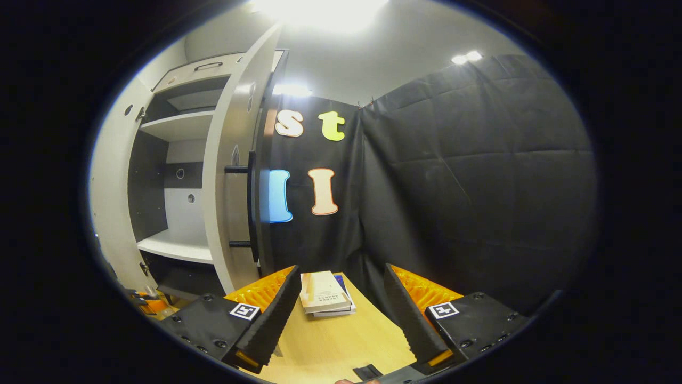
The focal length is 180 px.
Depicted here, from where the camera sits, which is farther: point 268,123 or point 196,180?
point 196,180

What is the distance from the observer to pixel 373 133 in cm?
105.4

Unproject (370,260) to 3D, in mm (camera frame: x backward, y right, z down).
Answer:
(-978, 170, 449)

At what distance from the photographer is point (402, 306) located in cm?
8.4

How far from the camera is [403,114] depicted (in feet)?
2.656

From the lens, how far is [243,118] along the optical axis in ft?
0.651

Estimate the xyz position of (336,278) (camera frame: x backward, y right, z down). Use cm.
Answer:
(-70.8, -3.0, 43.2)

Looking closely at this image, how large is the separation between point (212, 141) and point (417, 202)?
30.09 inches

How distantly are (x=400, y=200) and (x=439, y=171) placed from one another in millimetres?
275

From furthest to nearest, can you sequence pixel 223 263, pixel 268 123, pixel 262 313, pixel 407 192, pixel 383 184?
1. pixel 383 184
2. pixel 407 192
3. pixel 268 123
4. pixel 223 263
5. pixel 262 313

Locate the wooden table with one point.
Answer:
[330, 341]

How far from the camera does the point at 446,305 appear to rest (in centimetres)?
6.0

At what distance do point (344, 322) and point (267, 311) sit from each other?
62.0 centimetres

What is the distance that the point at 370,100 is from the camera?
1.274m

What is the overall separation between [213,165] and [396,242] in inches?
33.58

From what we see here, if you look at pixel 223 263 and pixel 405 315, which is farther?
pixel 223 263

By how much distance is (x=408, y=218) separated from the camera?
2.573 feet

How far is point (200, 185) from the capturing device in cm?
50.8
